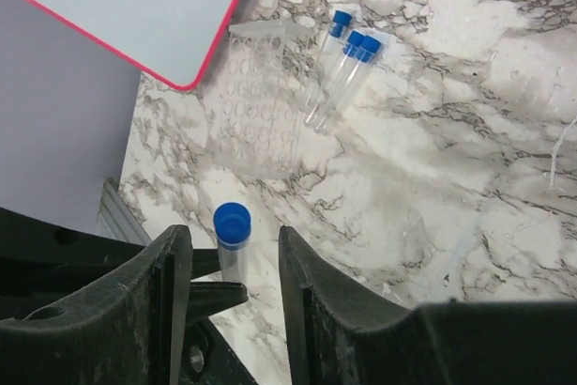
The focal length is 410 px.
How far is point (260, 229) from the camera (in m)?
0.402
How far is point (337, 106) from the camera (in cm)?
32.8
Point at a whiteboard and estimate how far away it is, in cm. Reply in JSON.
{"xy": [150, 3], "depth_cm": 41.8}
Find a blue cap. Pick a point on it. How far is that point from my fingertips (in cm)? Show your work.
Where the fingertips would meet: at (233, 233), depth ~ 14.9 cm
Blue cap: at (230, 217), depth ~ 13.9 cm
Forward = object depth - fingertip depth = 13.9 - 14.9 = -1.0 cm
Right of the fingertips ~ -0.1 cm
Down from the fingertips ~ -0.7 cm
Total distance = sqrt(forward**2 + right**2 + down**2) = sqrt((-1.0)**2 + (-0.1)**2 + (-0.7)**2) = 1.2 cm
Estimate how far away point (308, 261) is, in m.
0.104
